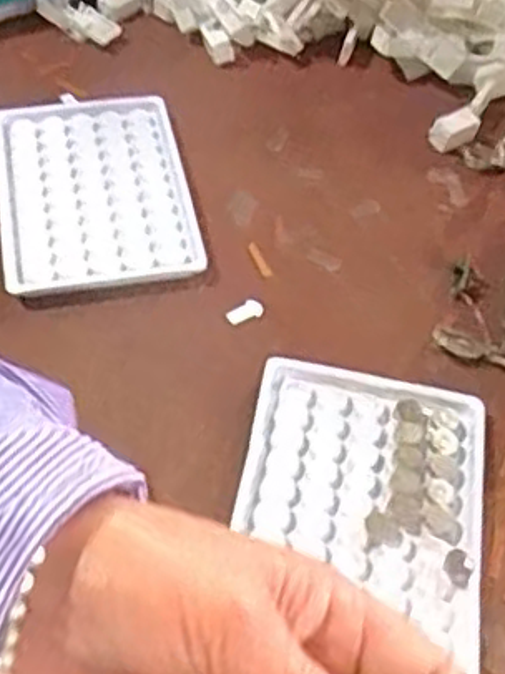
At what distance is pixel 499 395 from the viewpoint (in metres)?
0.425

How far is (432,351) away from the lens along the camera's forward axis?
0.436 metres

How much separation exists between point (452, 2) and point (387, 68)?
2.13 inches

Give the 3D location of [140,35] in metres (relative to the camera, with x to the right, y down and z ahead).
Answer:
(-0.072, -0.194, 0.577)

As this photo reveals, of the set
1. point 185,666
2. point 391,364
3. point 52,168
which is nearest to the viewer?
point 185,666

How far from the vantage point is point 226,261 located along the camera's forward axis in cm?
46.1

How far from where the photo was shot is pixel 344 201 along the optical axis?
49.6 centimetres

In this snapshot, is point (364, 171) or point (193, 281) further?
point (364, 171)

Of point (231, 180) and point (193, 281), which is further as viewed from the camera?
point (231, 180)

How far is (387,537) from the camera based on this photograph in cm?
37.4

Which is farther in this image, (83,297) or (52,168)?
(52,168)

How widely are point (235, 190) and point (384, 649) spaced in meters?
0.278

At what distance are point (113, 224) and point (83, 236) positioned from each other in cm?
1.6

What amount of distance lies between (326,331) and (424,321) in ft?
0.153

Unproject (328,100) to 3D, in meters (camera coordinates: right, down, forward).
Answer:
(0.046, -0.144, 0.554)

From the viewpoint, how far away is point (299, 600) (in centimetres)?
27.3

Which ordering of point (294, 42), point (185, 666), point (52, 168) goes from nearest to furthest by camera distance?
point (185, 666) < point (52, 168) < point (294, 42)

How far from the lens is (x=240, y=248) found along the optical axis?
1.540 ft

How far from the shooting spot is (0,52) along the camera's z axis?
549 millimetres

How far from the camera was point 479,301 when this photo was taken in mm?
452

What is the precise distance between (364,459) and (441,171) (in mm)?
195

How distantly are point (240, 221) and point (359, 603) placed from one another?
0.246 m

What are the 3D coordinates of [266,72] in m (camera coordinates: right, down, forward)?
(0.009, -0.165, 0.566)
